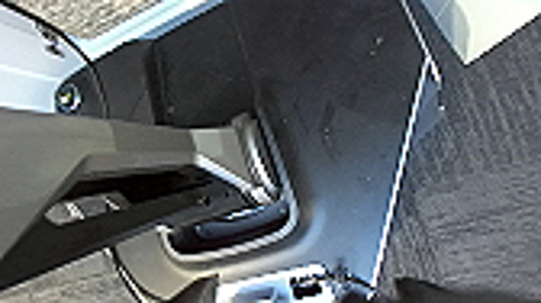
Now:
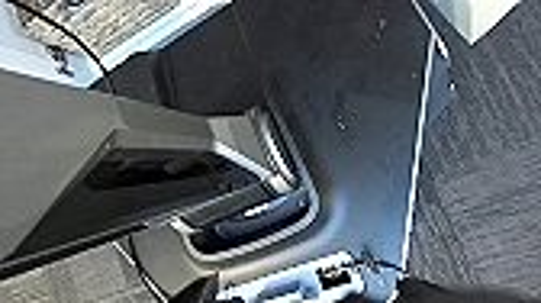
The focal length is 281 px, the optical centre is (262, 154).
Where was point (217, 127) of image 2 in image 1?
[200, 138]
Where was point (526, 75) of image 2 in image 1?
[516, 99]
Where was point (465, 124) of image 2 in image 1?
[451, 141]
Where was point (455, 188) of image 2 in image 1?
[435, 203]
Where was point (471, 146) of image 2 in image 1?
[455, 164]
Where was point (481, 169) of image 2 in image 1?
[462, 187]
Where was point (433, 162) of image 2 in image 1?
[416, 176]
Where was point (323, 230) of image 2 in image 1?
[301, 241]
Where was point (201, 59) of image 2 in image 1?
[195, 54]
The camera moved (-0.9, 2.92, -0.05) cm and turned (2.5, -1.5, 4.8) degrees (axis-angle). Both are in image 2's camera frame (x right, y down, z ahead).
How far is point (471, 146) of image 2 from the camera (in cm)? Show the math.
Match in image 1: (455, 164)
Lens distortion: small
Without the rotation = (455, 164) rotated by (-2.5, 1.5, -4.8) degrees = (467, 160)
Parallax in y = 160 - 146 = 14 px
Pixels from centre = 160 - 154 = 6 px
Depth = (focal length · move down - pixels from centre · move ahead) / parallax = (281 · 2.92 - 6 · (-0.05)) / 14 = (820.52 - (-0.3)) / 14 = 820.82 / 14 = 58.6 cm
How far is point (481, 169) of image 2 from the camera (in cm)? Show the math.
Match in image 1: (462, 187)
Lens distortion: small
Without the rotation = (462, 187) rotated by (-2.5, 1.5, -4.8) degrees = (477, 183)
Parallax in y = 183 - 169 = 14 px
Pixels from centre = 183 - 154 = 29 px
Depth = (focal length · move down - pixels from centre · move ahead) / parallax = (281 · 2.92 - 29 · (-0.05)) / 14 = (820.52 - (-1.45)) / 14 = 821.97 / 14 = 58.7 cm
